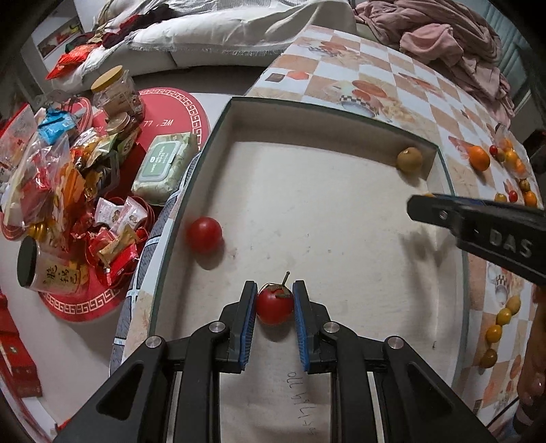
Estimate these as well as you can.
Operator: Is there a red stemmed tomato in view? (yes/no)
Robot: Yes.
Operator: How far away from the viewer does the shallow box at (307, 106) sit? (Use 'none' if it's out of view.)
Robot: 15.6 centimeters.
